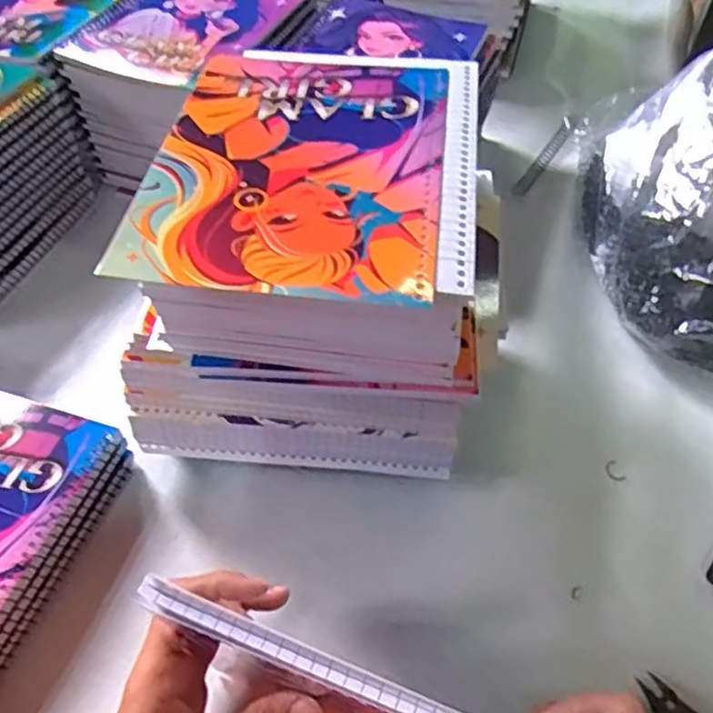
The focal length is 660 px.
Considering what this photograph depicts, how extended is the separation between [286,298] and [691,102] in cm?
34.0

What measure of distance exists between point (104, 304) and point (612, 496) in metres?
0.39

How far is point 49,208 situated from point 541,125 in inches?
19.42

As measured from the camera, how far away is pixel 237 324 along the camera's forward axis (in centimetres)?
31.4

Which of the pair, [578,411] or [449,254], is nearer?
[449,254]

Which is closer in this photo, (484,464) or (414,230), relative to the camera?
(414,230)

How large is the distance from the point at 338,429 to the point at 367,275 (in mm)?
130

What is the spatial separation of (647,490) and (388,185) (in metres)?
0.26

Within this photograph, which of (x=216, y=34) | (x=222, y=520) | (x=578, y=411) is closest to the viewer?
(x=222, y=520)

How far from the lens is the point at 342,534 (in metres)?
0.41

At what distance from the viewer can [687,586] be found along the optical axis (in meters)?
0.39

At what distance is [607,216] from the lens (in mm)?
505

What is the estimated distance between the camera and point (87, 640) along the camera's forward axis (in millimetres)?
373

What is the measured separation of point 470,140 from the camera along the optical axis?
354 mm

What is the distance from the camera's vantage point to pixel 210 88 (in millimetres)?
384

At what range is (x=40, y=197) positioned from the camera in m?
0.56

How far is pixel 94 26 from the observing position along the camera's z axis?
574 millimetres

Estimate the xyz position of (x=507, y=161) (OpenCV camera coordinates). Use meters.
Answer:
(0.142, -0.185, 0.626)

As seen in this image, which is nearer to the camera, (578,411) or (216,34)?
(578,411)

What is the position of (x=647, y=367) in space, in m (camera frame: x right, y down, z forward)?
(0.214, 0.008, 0.488)

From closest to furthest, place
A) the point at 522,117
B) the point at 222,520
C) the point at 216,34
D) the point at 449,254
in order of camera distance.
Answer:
the point at 449,254 < the point at 222,520 < the point at 216,34 < the point at 522,117

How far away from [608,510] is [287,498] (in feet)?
0.67

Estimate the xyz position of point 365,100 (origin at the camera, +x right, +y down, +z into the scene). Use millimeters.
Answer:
(5, -147, 379)
